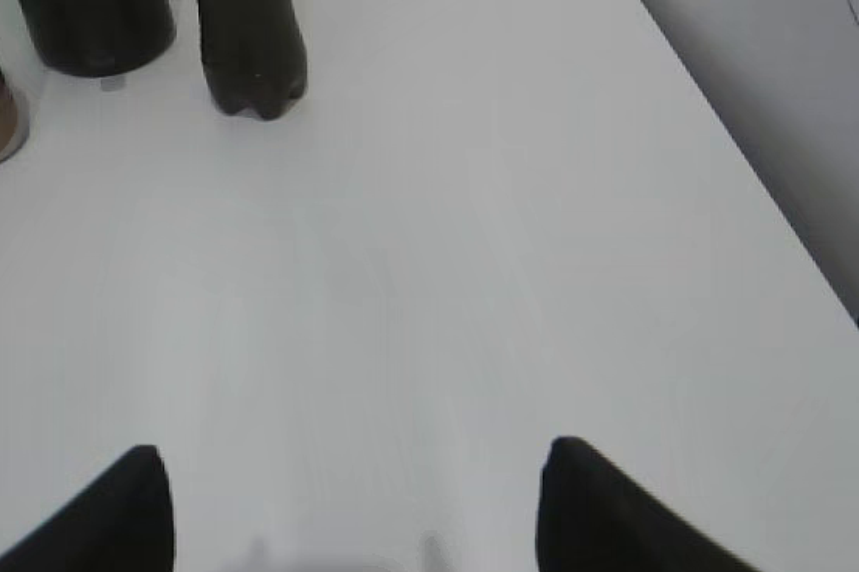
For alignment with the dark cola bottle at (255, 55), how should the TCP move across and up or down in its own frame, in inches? Left 1.9in, then up 1.8in
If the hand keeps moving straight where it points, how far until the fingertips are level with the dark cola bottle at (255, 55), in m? 0.334m
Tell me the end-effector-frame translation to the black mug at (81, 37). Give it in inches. Left 6.0in, then up 2.0in, then forward 14.9in
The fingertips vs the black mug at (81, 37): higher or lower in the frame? Lower
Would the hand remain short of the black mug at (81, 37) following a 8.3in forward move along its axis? Yes
